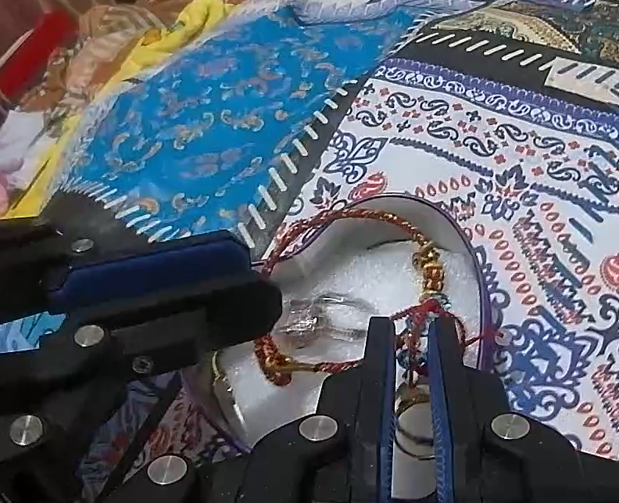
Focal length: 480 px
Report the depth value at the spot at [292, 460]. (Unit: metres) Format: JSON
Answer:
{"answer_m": 0.075}
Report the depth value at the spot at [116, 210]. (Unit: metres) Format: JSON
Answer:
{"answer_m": 0.257}
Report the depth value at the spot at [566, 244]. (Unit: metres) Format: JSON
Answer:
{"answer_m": 0.164}
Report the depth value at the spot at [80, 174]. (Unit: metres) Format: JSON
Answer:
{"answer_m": 0.311}
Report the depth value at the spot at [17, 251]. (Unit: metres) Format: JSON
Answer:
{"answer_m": 0.123}
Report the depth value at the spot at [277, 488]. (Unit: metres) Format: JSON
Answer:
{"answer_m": 0.069}
